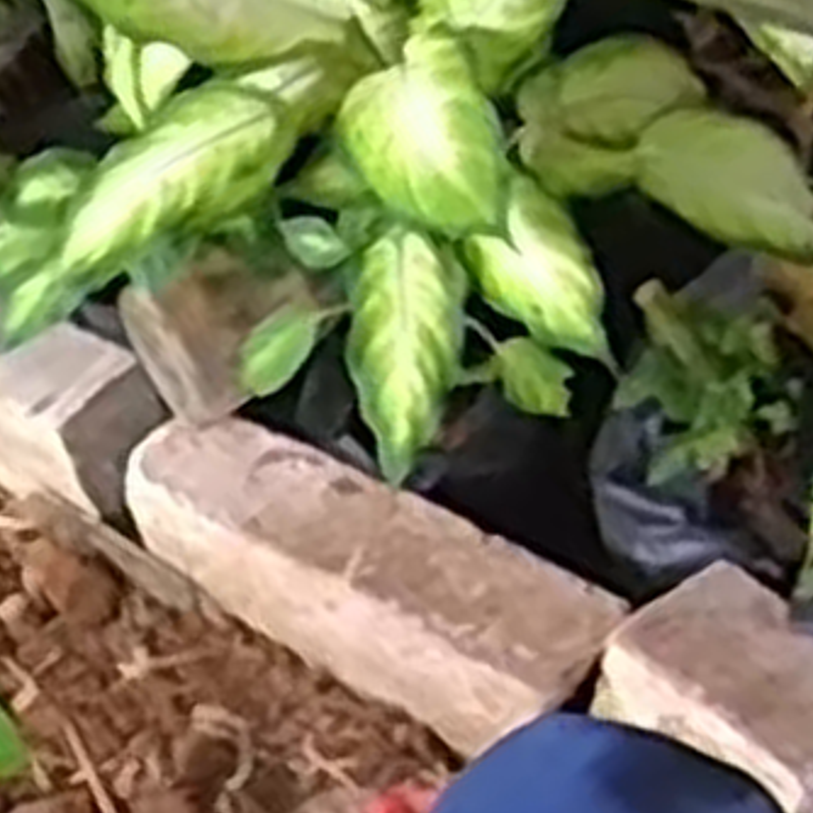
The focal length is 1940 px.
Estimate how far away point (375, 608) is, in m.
1.090
